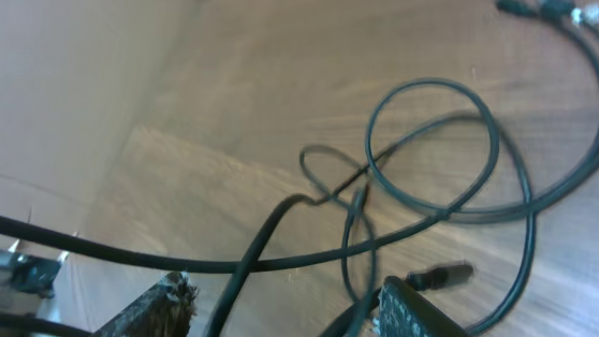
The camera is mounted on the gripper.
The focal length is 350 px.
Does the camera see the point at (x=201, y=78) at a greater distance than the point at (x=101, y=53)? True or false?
False
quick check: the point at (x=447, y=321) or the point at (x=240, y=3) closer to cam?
The closer one is the point at (x=447, y=321).
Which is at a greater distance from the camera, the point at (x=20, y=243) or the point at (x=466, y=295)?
The point at (x=20, y=243) is more distant.
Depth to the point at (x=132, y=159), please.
30.1 inches, roughly.
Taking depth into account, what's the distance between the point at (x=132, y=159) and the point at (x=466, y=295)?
Close to 28.6 inches.
